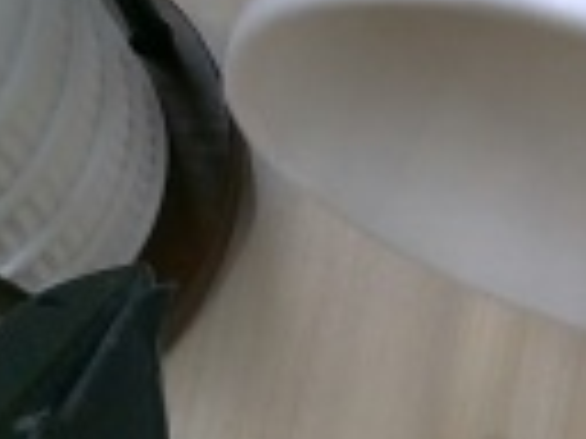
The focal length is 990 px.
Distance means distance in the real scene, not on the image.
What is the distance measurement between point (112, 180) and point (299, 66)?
82 mm

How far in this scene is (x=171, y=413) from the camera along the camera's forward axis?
0.196 m

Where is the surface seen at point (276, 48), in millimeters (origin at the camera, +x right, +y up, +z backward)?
(-1, 16, -95)

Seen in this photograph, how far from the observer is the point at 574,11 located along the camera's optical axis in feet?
0.232

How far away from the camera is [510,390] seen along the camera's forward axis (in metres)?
0.189

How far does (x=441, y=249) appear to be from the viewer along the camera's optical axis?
126mm

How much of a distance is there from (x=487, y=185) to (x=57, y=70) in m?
0.067

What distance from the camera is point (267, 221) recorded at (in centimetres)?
20.7

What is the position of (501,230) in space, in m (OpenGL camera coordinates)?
(0.026, -0.001, -0.123)

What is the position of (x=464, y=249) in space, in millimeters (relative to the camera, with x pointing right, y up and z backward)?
(22, -4, -125)

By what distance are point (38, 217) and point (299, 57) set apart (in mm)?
73

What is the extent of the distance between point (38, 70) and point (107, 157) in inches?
1.12

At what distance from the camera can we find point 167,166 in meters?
0.201

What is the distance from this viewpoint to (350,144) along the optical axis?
0.377 feet

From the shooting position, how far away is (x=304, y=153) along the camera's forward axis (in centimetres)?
11.5

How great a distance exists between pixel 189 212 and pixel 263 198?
0.057ft

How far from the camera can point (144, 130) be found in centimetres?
18.8
